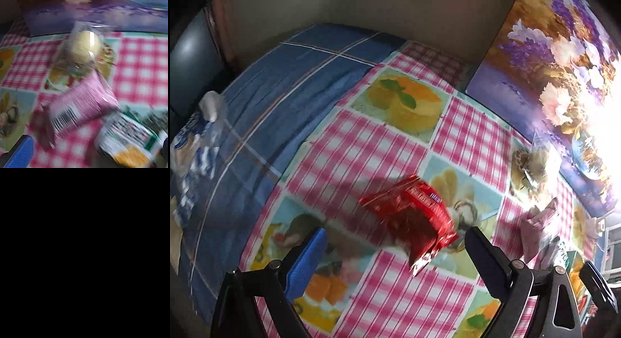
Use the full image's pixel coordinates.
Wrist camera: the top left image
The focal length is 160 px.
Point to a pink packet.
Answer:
[84, 107]

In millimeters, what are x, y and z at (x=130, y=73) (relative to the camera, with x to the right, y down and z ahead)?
(68, -17, 223)

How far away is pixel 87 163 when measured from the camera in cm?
18.0

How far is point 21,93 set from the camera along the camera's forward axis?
0.281 m

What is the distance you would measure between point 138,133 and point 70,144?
0.308ft

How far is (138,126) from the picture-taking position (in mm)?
156

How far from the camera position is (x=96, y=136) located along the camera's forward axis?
194mm

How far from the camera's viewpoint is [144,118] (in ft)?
0.600

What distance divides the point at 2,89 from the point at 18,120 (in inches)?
3.95

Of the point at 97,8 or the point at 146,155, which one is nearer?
the point at 146,155

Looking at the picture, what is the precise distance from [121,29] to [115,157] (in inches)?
8.62

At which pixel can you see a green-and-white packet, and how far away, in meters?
(127, 140), 0.154 meters

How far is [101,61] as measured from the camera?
0.832 ft

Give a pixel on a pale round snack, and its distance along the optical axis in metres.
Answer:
(84, 46), 0.232 metres

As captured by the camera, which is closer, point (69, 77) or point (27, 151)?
point (27, 151)

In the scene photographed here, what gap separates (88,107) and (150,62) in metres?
0.120

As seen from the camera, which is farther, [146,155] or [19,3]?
[19,3]

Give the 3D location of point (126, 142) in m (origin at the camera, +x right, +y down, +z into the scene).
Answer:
(0.045, 0.062, 0.153)

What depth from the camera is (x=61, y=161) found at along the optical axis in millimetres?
192

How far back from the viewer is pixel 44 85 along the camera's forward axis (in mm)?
269
